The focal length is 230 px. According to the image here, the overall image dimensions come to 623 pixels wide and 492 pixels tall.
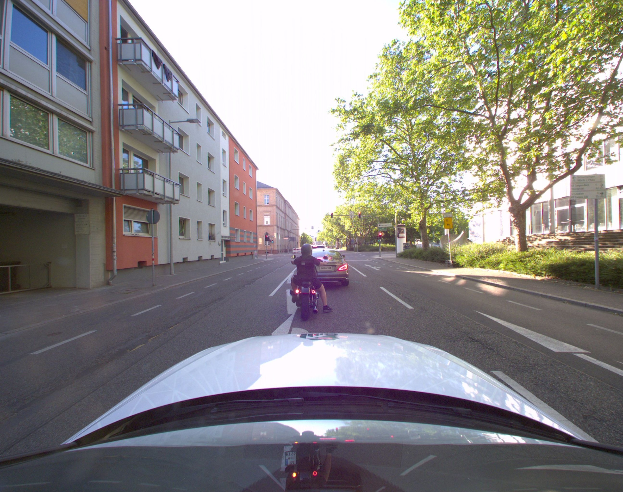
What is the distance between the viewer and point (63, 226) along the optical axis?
905 centimetres

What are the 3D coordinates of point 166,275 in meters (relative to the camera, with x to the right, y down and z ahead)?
(-8.09, 1.68, 12.64)

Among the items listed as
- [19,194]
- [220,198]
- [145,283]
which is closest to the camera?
[19,194]

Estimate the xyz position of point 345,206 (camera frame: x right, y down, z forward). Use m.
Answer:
(6.87, -8.67, 53.32)

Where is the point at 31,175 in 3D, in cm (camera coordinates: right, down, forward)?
(-789, -188, 647)

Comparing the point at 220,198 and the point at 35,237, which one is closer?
the point at 35,237

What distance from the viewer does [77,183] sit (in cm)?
746

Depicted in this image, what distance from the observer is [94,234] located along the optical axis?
9.04 m

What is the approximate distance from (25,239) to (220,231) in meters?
11.4

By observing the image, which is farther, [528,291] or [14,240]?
[14,240]

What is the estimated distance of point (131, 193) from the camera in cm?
1005

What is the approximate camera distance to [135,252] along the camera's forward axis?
10812 mm

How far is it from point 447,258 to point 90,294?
18389mm

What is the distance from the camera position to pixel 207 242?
17.7 meters

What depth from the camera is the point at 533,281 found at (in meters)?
8.70

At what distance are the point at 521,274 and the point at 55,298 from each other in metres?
17.4

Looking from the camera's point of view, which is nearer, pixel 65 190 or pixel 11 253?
pixel 65 190

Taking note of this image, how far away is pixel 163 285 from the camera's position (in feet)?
32.4

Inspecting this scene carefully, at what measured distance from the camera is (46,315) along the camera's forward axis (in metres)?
5.77

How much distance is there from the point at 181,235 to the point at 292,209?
60.4 m

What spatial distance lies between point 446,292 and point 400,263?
12.5 meters

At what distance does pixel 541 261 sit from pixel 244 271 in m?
15.1

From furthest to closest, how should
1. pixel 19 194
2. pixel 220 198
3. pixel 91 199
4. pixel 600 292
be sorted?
pixel 220 198
pixel 91 199
pixel 19 194
pixel 600 292
